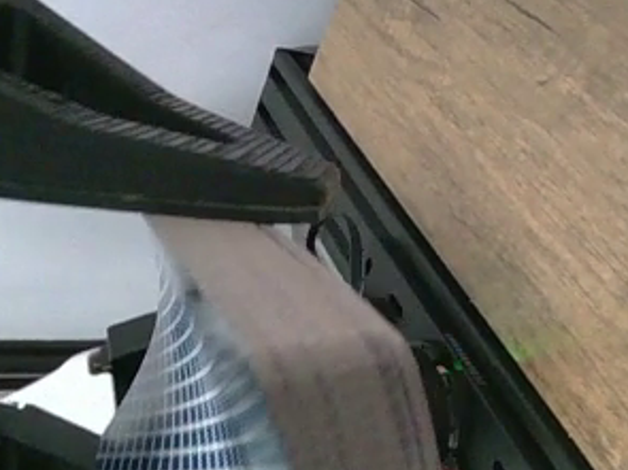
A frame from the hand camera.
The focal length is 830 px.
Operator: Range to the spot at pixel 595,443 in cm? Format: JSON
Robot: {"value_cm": 30.7}
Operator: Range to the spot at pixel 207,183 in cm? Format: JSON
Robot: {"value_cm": 10.6}
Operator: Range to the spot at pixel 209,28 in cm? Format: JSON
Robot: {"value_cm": 57.1}
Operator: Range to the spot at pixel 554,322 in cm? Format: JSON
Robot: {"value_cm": 33.1}
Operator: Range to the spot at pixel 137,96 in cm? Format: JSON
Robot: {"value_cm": 13.0}
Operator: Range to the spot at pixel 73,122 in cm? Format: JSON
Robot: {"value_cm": 10.2}
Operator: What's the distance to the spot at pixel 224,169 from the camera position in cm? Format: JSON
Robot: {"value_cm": 10.6}
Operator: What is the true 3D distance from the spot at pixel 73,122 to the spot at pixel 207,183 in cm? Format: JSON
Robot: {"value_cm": 1.8}
